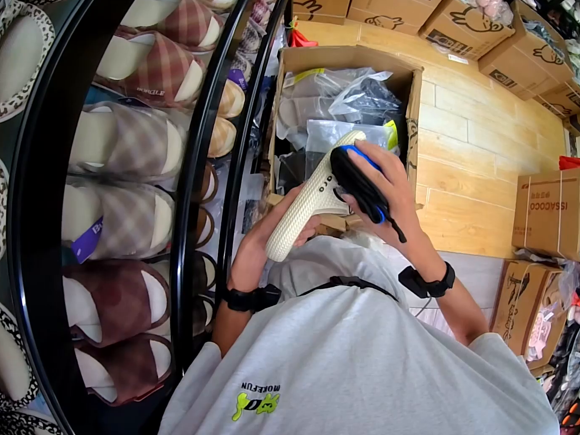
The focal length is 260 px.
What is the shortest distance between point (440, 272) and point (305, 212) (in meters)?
0.240

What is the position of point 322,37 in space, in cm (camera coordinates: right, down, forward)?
(19.0, -129.2, 152.1)

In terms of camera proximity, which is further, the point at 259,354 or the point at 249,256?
the point at 249,256

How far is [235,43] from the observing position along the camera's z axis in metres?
0.353

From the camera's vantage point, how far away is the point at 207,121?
347 millimetres

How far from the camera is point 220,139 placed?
1.782ft

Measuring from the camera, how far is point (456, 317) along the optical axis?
1.162 ft

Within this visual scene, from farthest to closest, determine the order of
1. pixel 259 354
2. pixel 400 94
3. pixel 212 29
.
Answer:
pixel 400 94, pixel 212 29, pixel 259 354

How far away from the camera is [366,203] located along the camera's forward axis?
31.6cm

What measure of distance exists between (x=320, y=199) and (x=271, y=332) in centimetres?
19.0

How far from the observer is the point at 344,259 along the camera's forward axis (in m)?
0.502

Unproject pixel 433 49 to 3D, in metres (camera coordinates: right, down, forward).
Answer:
(1.109, -1.377, 1.512)

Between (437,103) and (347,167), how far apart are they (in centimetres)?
172.5

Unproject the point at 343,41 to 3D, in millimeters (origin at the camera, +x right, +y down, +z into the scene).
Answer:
(348, -1282, 1529)

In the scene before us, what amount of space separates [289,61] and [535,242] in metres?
1.962

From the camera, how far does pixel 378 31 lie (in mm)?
1460

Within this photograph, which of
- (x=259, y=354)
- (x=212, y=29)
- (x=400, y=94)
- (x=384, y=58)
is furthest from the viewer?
(x=400, y=94)

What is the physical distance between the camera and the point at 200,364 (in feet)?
1.004

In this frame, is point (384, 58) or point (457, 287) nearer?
point (457, 287)

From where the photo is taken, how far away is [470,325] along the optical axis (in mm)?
343

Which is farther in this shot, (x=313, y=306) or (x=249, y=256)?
(x=249, y=256)

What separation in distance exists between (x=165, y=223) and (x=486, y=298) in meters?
2.060

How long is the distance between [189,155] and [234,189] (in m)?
0.270
